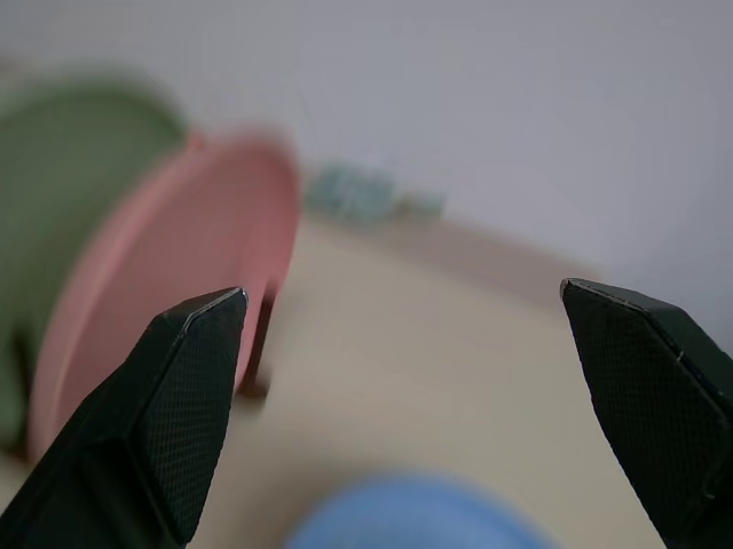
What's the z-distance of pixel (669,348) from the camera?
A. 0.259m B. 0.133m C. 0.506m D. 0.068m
D. 0.068m
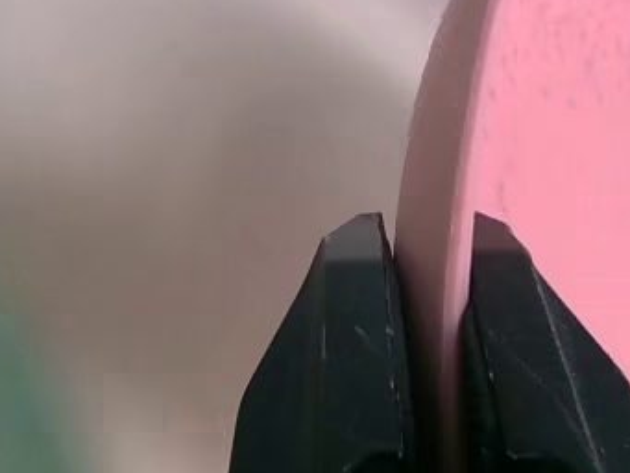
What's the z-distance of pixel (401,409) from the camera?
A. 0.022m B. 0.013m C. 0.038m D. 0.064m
D. 0.064m
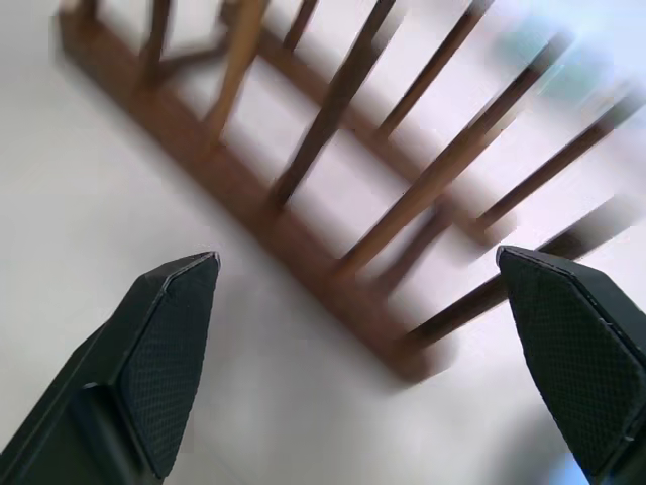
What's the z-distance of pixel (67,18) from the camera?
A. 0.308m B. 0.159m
B. 0.159m
